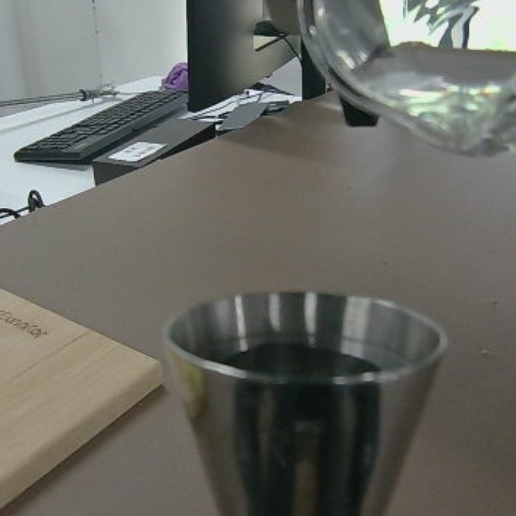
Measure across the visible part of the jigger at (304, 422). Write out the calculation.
True size ≈ 3.7 cm
Opposite edges: (191, 422), (415, 422)
Size in pixels = 415 - 191 = 224 px
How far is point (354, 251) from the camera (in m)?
0.59
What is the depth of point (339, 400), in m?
0.10
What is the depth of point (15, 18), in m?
2.50
